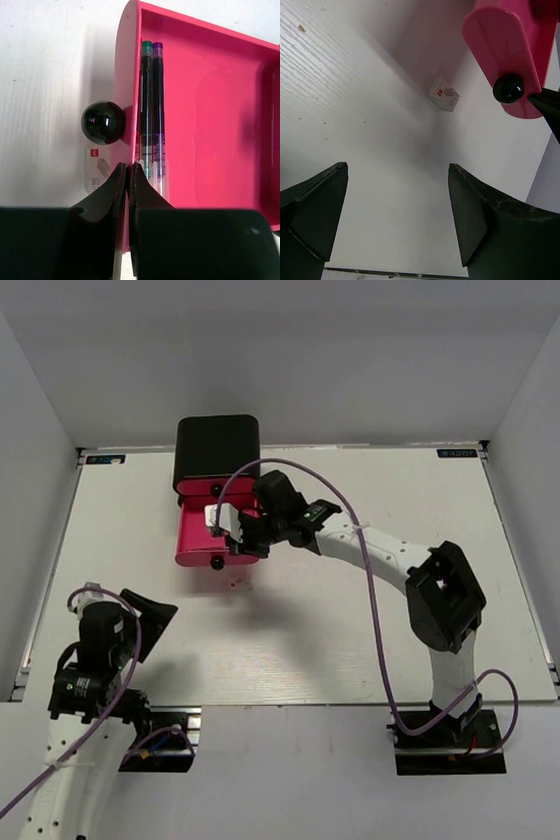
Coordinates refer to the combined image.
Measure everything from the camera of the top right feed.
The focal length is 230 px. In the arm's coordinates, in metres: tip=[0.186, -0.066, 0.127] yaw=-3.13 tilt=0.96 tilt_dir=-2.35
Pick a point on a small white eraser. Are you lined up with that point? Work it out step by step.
Small white eraser: pixel (444, 94)
Going straight down, the gripper lands at: (316, 136)
Error right in the picture ~ 0.183 m
Error up in the picture ~ 0.034 m
Picture right, in the arm's axes = (cos(yaw), sin(yaw)) = (cos(-3.13), sin(-3.13)) = (-1.000, -0.012)
Picture up, in the arm's axes = (-sin(yaw), cos(yaw)) = (0.012, -1.000)
Move = error right * picture right + error up * picture up = 0.183 * (-1.000, -0.012) + 0.034 * (0.012, -1.000) = (-0.183, -0.036) m
Target = tip + move = (0.186, -0.066) + (-0.183, -0.036) = (0.003, -0.102) m
Length of the move = sqrt((-0.183)**2 + (-0.036)**2) = 0.187 m
Lined up (within 0.02 m)? 0.187 >= 0.02, so no
